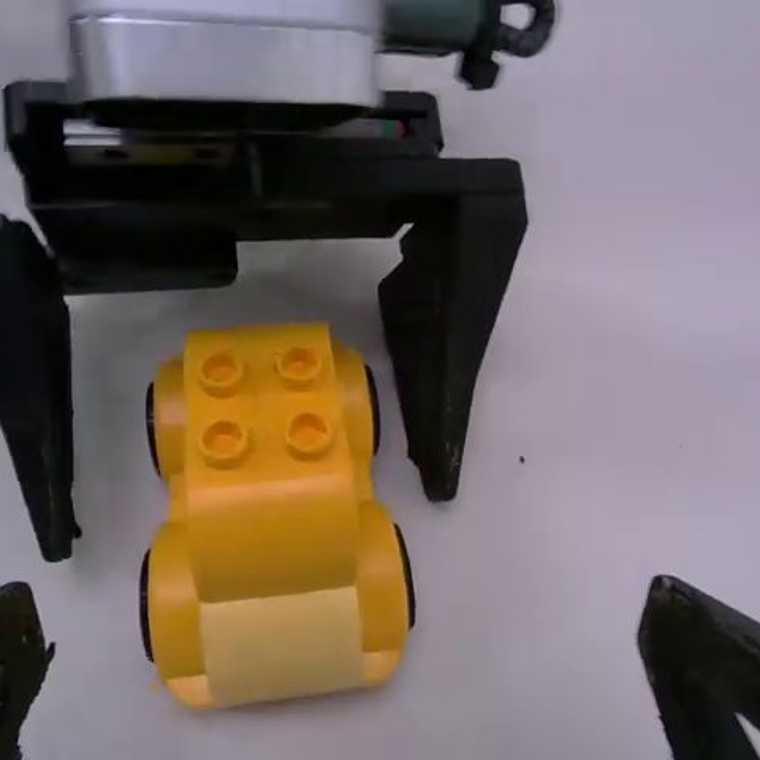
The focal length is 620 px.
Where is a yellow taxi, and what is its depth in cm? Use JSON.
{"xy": [269, 524], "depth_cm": 11.7}
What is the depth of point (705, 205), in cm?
25.8
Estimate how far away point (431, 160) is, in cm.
14.8
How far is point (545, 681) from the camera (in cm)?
15.4
